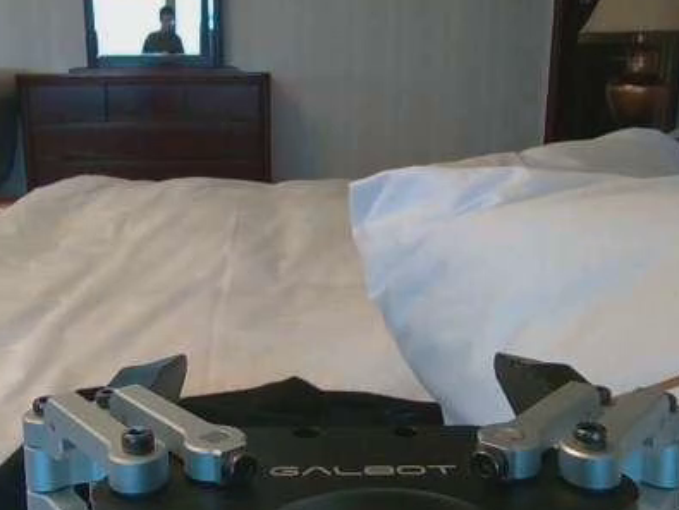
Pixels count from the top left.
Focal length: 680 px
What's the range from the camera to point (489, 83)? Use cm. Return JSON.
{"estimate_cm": 376.5}

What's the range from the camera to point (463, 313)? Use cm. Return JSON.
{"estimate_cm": 49.2}

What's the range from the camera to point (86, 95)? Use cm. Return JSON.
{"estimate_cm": 305.1}

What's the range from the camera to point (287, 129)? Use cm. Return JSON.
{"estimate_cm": 369.5}

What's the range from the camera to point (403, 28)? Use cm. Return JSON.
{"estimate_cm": 362.8}

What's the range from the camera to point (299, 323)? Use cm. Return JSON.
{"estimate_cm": 80.2}

